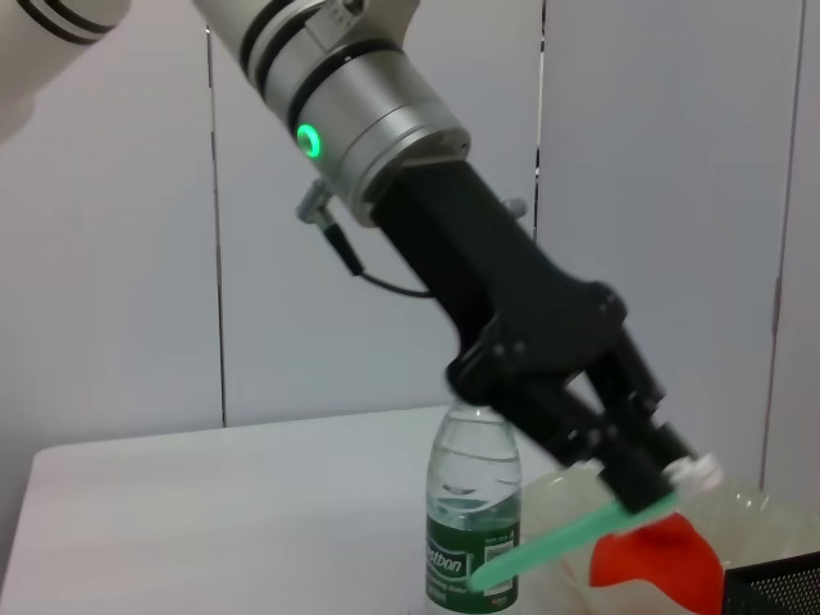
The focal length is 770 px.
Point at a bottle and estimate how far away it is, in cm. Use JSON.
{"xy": [474, 470], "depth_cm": 46.9}
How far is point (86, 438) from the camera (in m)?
0.87
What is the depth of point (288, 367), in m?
0.94
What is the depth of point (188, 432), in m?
0.91
